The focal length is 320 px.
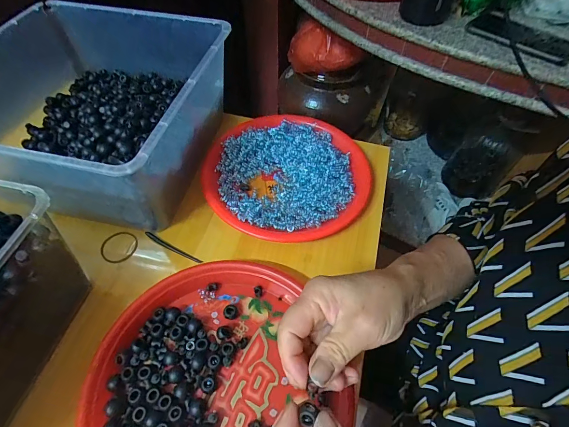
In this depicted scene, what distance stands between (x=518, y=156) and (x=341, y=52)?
570 millimetres

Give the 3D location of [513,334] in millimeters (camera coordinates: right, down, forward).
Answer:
(153, 81, 214)

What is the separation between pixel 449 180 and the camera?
1019mm

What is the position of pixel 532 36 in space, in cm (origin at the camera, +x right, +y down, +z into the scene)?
(47.8, -34.1, 62.0)

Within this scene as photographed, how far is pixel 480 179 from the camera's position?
97.1cm

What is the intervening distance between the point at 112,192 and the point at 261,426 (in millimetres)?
271

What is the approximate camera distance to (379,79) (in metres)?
1.066

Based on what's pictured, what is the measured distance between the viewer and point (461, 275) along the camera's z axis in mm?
303

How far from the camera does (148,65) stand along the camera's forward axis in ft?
1.689

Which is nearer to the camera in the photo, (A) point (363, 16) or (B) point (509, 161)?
(A) point (363, 16)

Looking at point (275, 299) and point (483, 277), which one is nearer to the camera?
point (483, 277)

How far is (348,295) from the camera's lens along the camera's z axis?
0.233m

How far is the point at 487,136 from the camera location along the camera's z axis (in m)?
0.917

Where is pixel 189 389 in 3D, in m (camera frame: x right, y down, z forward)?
(-0.090, 0.166, 0.304)

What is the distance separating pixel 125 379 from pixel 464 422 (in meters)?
0.286

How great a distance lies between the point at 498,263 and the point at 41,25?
0.671m

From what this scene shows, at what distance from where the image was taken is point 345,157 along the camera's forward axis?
472 mm

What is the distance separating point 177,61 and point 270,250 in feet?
1.082

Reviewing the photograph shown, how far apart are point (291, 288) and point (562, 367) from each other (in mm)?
225

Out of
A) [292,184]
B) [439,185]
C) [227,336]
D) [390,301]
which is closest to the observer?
[390,301]

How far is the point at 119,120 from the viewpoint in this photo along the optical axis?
39.4 cm

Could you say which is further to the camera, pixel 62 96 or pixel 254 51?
pixel 254 51

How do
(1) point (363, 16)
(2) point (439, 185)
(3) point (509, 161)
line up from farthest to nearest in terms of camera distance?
(2) point (439, 185), (3) point (509, 161), (1) point (363, 16)
